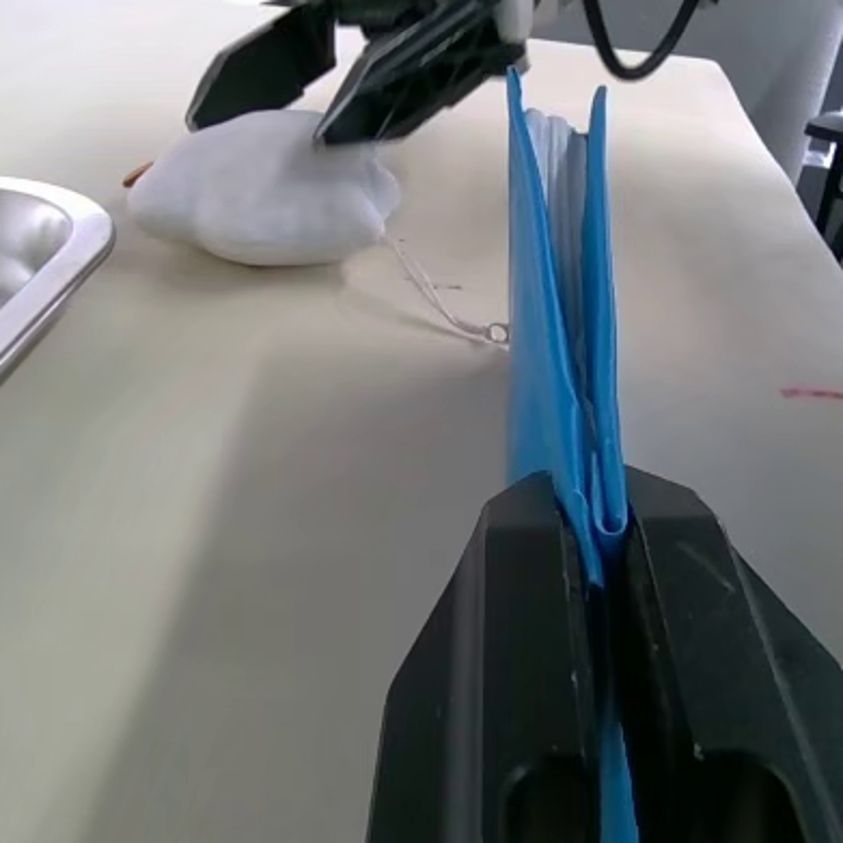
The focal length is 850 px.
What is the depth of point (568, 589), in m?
0.067
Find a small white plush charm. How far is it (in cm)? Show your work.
Pixel: (246, 190)
Edge pixels: (132, 187), (397, 187)
Apparent size = 397 - 132 = 265 px
Actual size ~ 8.7 cm
Distance = focal length * actual size / apparent size = 850 * 8.7 / 265 = 27.9 cm
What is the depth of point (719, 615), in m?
0.066
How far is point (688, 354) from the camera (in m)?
0.274
